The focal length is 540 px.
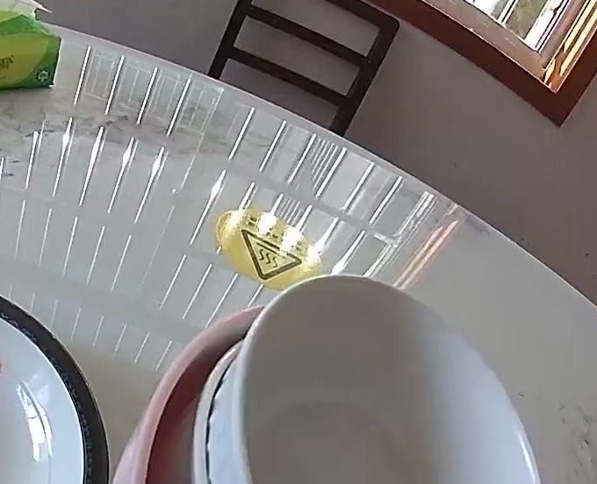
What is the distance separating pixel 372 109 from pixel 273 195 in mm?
853

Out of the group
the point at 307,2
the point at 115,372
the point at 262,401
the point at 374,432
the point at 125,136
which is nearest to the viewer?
the point at 262,401

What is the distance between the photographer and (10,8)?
1.459ft

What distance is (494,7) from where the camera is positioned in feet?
4.448

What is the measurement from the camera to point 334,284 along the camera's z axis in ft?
0.538

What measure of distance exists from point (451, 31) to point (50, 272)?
3.783 feet

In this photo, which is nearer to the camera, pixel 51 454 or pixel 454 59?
pixel 51 454

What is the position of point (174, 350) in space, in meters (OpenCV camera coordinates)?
(-0.076, 0.067, 0.321)

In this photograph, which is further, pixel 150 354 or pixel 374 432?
pixel 150 354

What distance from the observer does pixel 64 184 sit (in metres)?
0.393

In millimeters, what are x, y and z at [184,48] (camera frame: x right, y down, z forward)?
(-233, -458, 1189)

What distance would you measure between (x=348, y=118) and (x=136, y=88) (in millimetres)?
773

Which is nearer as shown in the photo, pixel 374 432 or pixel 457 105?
pixel 374 432

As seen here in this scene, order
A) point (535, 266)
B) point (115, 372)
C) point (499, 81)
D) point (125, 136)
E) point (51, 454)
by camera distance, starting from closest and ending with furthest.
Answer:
point (51, 454) < point (115, 372) < point (125, 136) < point (535, 266) < point (499, 81)

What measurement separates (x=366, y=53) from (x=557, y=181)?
0.641 m

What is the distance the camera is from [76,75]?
54.8 cm

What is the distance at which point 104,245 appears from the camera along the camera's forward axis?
36.1 cm

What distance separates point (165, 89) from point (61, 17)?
2.378ft

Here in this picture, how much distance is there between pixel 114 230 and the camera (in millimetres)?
379

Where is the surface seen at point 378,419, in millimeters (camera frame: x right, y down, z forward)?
(30, 59, 180)

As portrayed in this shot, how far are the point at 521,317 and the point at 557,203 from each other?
974 millimetres

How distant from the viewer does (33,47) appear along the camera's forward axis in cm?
45.8

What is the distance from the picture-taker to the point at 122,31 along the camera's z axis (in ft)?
3.780
